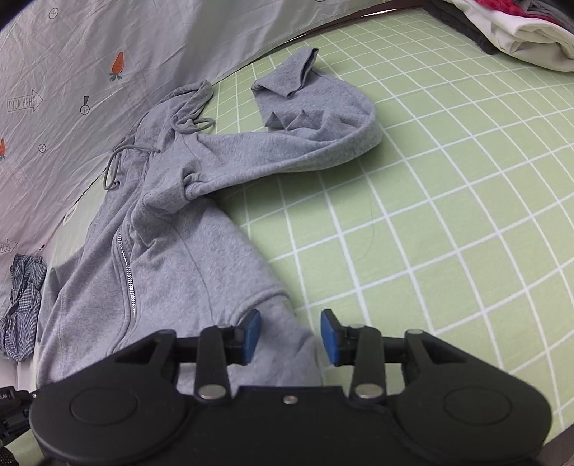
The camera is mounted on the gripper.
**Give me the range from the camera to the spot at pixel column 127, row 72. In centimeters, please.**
About 40.6 centimeters

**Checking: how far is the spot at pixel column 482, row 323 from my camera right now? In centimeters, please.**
About 13.9 centimeters

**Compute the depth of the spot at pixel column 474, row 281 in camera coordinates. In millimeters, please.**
About 152 millimeters

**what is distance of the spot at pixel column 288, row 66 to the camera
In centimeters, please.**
About 31.0 centimeters

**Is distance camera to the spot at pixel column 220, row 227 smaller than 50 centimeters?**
Yes

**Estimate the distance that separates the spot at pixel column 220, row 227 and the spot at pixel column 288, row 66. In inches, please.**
About 10.4 inches

